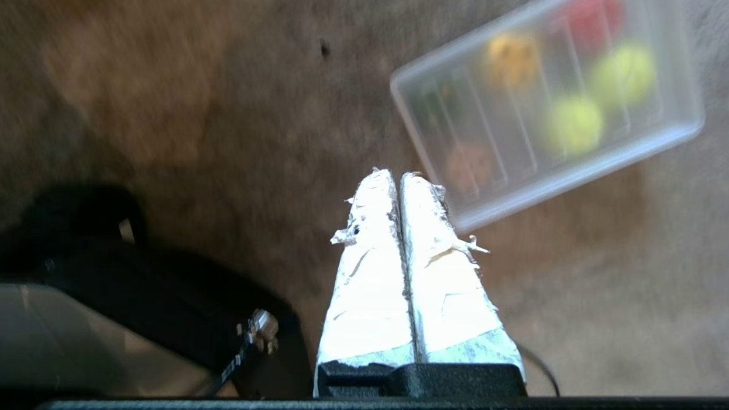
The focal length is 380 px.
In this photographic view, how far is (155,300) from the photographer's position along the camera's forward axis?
0.296m

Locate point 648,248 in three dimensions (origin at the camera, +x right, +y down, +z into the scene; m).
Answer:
(0.389, 0.059, 0.511)

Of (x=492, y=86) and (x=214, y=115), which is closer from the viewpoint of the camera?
(x=492, y=86)

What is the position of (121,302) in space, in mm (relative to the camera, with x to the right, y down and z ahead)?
(-176, 71, 272)

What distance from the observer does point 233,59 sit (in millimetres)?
434

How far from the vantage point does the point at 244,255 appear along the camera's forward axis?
52.0 cm

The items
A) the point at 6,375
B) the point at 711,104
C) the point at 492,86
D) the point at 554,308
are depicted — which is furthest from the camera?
the point at 554,308

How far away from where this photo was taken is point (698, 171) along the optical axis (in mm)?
478

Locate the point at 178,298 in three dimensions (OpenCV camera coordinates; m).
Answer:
(-0.155, 0.078, 0.313)

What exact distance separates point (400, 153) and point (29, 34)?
446 millimetres

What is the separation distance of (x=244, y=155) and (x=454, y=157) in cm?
25.5

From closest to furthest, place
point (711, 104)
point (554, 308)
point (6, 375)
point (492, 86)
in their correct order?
point (6, 375) < point (492, 86) < point (711, 104) < point (554, 308)

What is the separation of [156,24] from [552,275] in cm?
59.0

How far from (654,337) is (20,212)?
3.010 ft

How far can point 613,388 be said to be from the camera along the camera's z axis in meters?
0.596

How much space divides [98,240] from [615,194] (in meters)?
0.577

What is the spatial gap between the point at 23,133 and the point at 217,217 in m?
0.254

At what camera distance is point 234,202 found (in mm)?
493

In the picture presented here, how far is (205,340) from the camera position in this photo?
30.7 cm

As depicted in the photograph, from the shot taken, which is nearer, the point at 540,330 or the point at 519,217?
the point at 519,217

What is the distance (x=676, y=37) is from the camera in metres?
0.357

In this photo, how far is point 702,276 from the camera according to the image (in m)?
0.520

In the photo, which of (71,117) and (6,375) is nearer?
(6,375)
